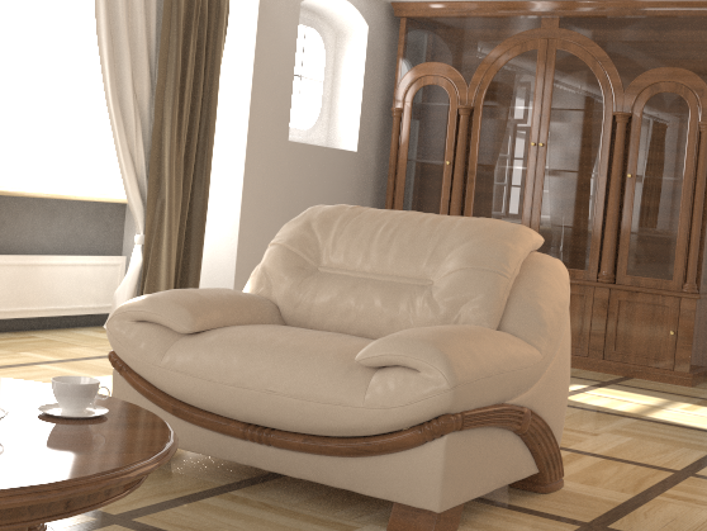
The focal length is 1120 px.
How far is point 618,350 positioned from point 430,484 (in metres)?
3.99

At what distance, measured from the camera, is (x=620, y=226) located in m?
6.95

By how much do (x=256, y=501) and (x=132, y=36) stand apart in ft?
11.1

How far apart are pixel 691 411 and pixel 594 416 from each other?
704 mm

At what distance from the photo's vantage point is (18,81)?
253 inches

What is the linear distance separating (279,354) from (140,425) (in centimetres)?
97

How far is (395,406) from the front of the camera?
3.13 metres

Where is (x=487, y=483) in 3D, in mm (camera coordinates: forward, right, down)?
(3355, 399, 649)

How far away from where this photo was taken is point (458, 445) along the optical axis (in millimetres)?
3161

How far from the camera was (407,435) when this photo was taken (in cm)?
314

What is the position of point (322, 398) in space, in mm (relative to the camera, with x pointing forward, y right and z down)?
(3257, -88, 383)

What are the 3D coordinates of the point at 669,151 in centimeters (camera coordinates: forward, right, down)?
(672, 192, -69)

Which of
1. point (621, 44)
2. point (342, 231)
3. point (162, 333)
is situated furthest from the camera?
point (621, 44)

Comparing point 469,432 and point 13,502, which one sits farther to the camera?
point 469,432

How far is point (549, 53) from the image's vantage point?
281 inches

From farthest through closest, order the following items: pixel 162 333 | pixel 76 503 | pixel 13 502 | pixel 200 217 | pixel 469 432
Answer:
pixel 200 217 → pixel 162 333 → pixel 469 432 → pixel 76 503 → pixel 13 502

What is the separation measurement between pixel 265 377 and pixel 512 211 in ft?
13.7

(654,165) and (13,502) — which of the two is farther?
(654,165)

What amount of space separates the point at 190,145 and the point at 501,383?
351 centimetres

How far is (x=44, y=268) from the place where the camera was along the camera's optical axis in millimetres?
6463

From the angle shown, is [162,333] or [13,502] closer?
[13,502]

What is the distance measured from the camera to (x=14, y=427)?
7.65ft

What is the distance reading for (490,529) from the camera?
329cm
